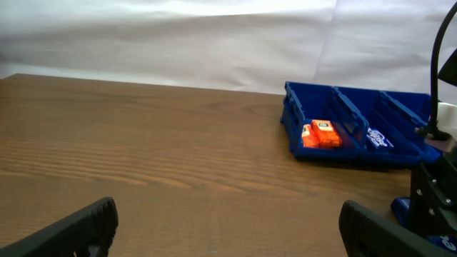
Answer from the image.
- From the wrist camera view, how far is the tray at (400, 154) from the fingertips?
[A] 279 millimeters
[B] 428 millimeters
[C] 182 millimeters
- B
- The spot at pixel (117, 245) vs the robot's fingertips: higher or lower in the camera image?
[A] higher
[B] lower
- B
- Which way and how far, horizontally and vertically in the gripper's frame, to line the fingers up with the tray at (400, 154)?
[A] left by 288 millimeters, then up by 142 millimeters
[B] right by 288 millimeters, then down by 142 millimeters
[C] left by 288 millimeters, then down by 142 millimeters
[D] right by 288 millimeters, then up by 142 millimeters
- B
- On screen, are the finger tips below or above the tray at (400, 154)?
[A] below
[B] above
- A
